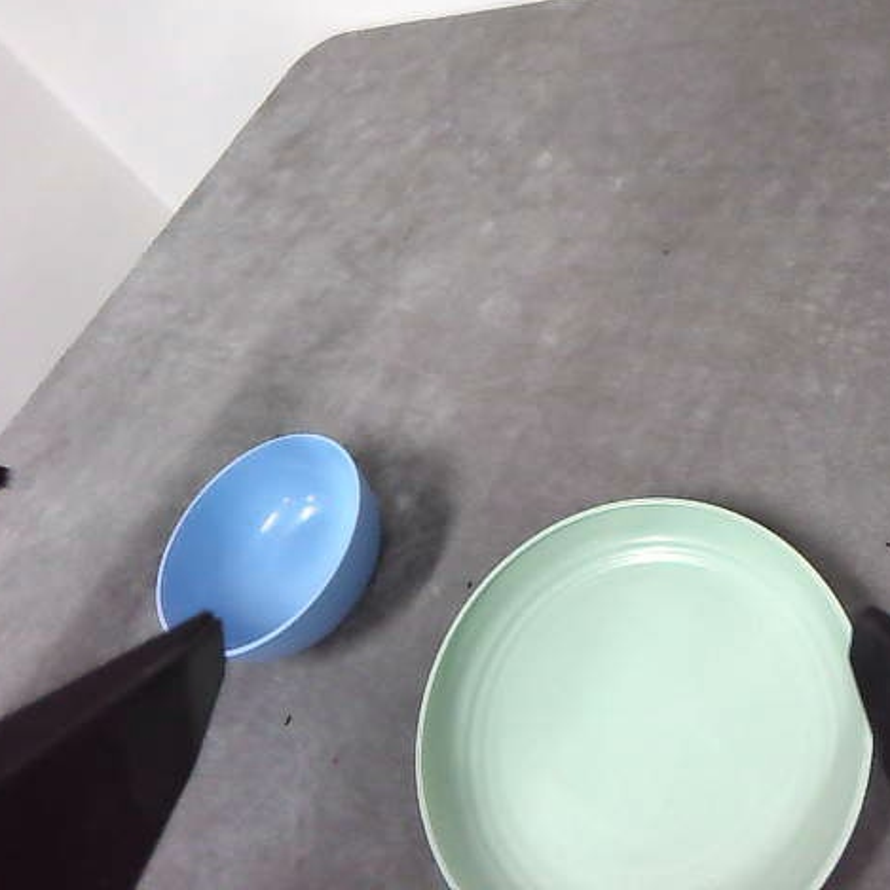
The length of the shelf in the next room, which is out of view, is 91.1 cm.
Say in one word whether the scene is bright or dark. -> Bright
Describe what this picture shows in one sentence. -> A blue bowl and a round pale green dish are on a grey surface, with dark gripper parts visible at the edges.
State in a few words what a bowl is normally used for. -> Holding or serving food
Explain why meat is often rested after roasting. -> Resting helps the meat hold on to its juices when it is cut.
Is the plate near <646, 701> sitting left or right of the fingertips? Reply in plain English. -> It's right for the plate near <646, 701>.
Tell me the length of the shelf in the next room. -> The shelf in the next room is 91.1 cm long.
